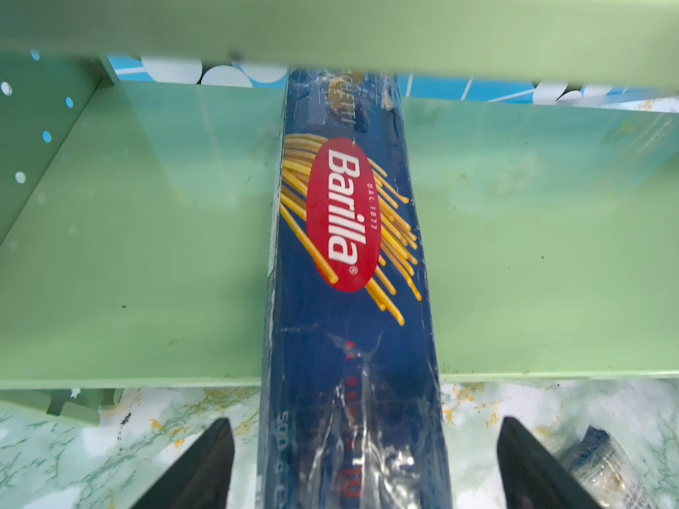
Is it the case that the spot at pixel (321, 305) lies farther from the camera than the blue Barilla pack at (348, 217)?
no
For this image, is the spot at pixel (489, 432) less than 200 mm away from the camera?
no
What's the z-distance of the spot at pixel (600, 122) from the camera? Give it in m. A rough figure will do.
0.26
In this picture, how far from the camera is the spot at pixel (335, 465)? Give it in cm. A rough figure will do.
10
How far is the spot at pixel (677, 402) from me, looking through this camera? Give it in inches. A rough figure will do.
11
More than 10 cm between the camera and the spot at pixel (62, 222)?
yes
